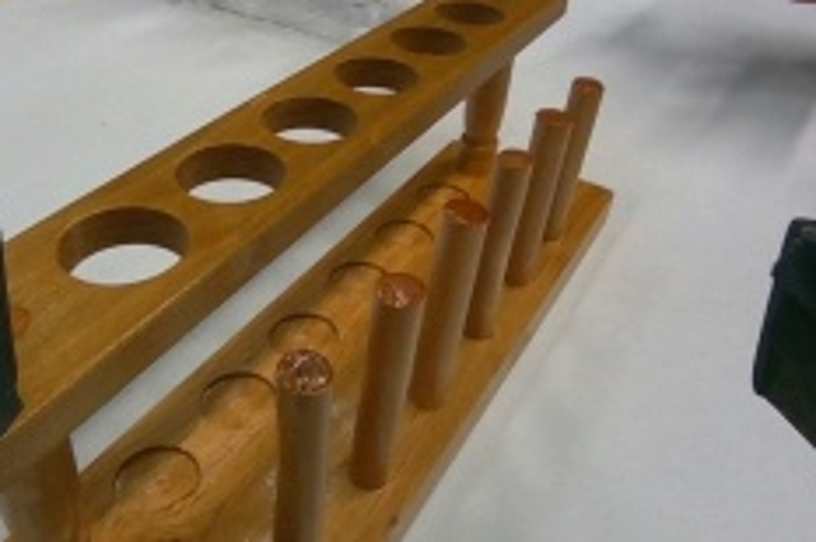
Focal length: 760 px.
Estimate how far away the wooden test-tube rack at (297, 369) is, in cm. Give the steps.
True size ~ 9.8 cm
Edge pixels: (168, 148), (395, 538)
Apparent size = sqrt((395 - 168)**2 + (538 - 148)**2) = 451 px
Depth = focal length * true size / apparent size = 760 * 9.8 / 451 = 16.5 cm
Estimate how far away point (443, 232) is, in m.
0.17
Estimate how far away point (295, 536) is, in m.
0.14
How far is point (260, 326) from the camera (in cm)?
21.4
